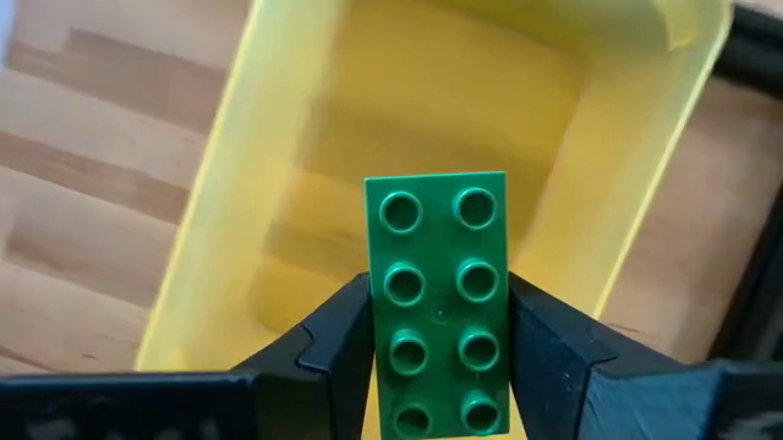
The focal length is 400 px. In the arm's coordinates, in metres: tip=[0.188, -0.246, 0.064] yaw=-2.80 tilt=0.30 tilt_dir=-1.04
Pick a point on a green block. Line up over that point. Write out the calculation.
Green block: pixel (436, 214)
Spot straight below the gripper: (437, 288)
Error right in the picture ≈ -0.002 m
Error up in the picture ≈ 0.021 m
Picture right, in the arm's axes = (cos(yaw), sin(yaw)) = (cos(-2.80), sin(-2.80)) = (-0.942, -0.335)
Picture up, in the arm's axes = (-sin(yaw), cos(yaw)) = (0.335, -0.942)
Move = error right × picture right + error up × picture up = -0.002 × (-0.942, -0.335) + 0.021 × (0.335, -0.942) = (0.009, -0.019) m
Target = tip + move = (0.188, -0.246) + (0.009, -0.019) = (0.197, -0.265) m
Distance to move = √(0.009² + (-0.019)²) = 0.021 m
Lined up already (within 0.02 m)? 0.021 ≥ 0.02, so no
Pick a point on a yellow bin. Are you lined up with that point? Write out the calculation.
Yellow bin: pixel (540, 89)
Spot straight below the gripper: (437, 288)
Error right in the picture ≈ 0.047 m
Error up in the picture ≈ 0.072 m
Picture right, in the arm's axes = (cos(yaw), sin(yaw)) = (cos(-2.80), sin(-2.80)) = (-0.942, -0.335)
Picture up, in the arm's axes = (-sin(yaw), cos(yaw)) = (0.335, -0.942)
Move = error right × picture right + error up × picture up = 0.047 × (-0.942, -0.335) + 0.072 × (0.335, -0.942) = (-0.020, -0.084) m
Target = tip + move = (0.188, -0.246) + (-0.020, -0.084) = (0.168, -0.330) m
Distance to move = √((-0.020)² + (-0.084)²) = 0.086 m
Lined up (within 0.02 m)? 0.086 ≥ 0.02, so no
